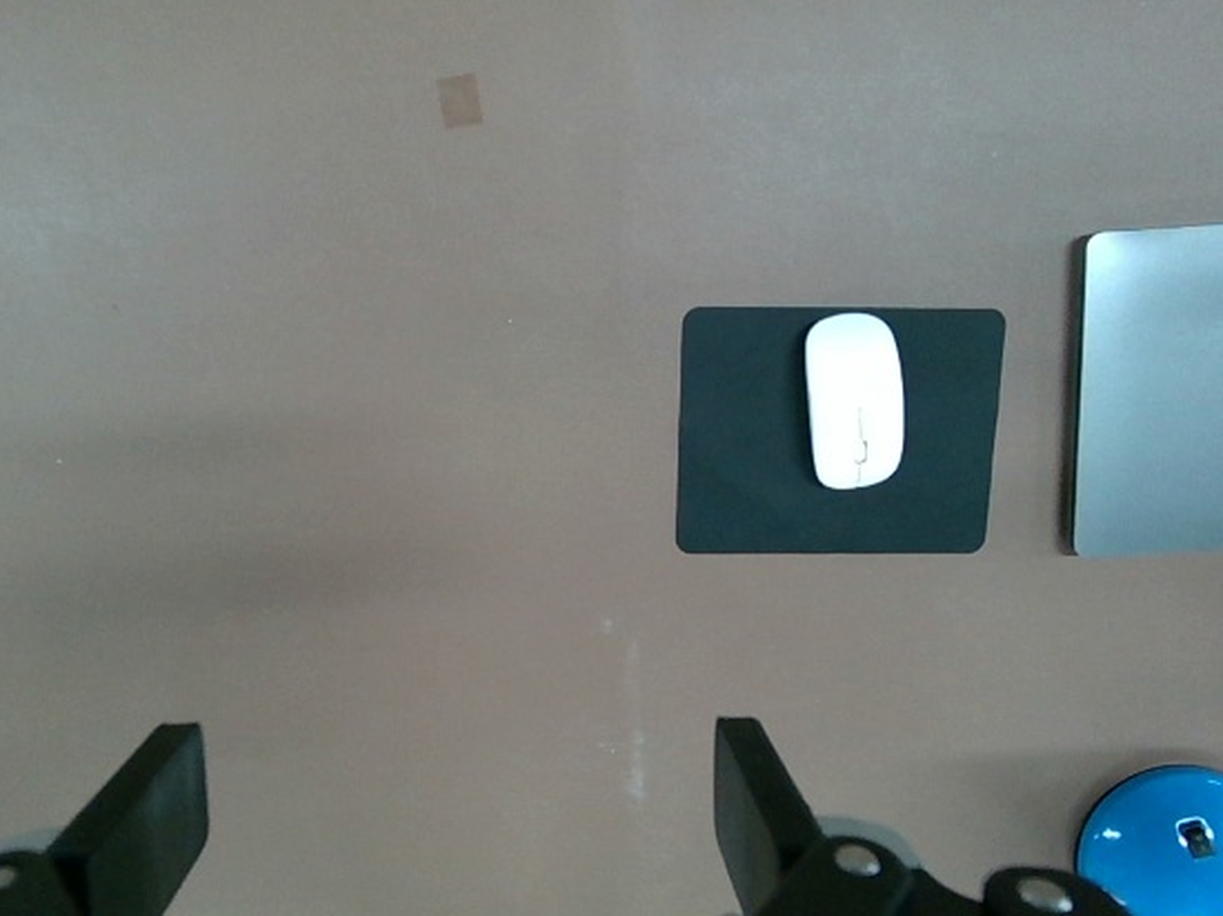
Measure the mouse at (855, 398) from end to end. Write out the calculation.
Actual size ≈ 10.9 cm
Edges: (849, 315), (862, 487)
Size in pixels = √((862 − 849)² + (487 − 315)²) = 172 px
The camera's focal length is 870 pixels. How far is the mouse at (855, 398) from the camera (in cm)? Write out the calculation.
Distance = focal length × actual size ÷ size in pixels = 870 × 10.9 ÷ 172 = 55.1 cm
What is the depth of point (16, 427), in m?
0.554
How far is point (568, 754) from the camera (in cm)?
59.3
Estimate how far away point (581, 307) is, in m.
0.542
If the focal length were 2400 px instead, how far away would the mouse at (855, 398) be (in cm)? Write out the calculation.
Distance = focal length × actual size ÷ size in pixels = 2400 × 10.9 ÷ 172 = 152.1 cm
